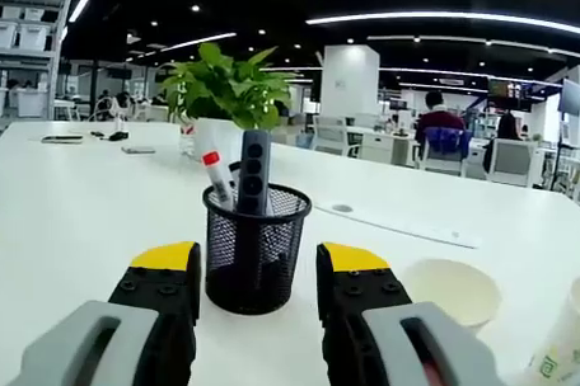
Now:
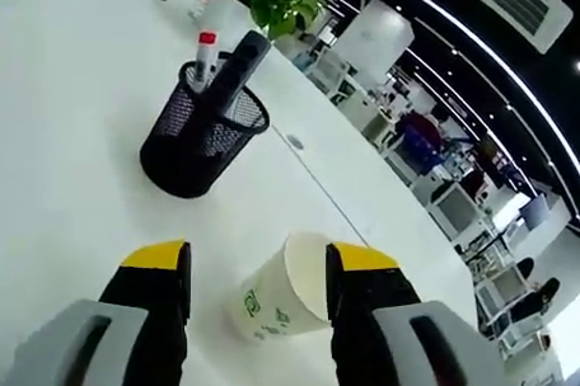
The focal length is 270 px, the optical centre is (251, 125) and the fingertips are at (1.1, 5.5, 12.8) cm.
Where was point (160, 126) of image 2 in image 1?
[213, 258]
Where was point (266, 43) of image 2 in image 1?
[264, 136]
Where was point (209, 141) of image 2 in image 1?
[266, 247]
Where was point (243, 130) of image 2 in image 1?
[291, 219]
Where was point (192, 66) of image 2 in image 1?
[212, 191]
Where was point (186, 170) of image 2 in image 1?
[258, 285]
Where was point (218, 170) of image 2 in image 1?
[289, 270]
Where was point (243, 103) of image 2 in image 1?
[277, 199]
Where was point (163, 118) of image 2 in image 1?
[212, 250]
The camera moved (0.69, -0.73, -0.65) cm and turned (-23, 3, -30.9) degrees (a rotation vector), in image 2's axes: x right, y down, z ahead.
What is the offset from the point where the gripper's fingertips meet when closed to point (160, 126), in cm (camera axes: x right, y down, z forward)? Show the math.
Same point in image 1: (213, 258)
Lens distortion: too large to triangulate
Estimated depth ≈ 22.6 cm
Right of the camera ≈ -7.9 cm
Down from the camera ≈ 0.1 cm
Offset = (right, down, depth) - fingertips = (-7.9, 0.1, 22.6) - (1.1, 5.5, 12.8) = (-9.0, -5.4, 9.8) cm
Between the fingers? no
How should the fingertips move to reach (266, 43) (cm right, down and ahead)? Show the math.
Same point in image 1: (264, 136)
Lens distortion: too large to triangulate
Estimated depth ≈ 23.4 cm
Right of the camera ≈ 1.4 cm
Down from the camera ≈ -7.3 cm
Offset = (right, down, depth) - fingertips = (1.4, -7.3, 23.4) - (1.1, 5.5, 12.8) = (0.3, -12.8, 10.6) cm
Between the fingers? no
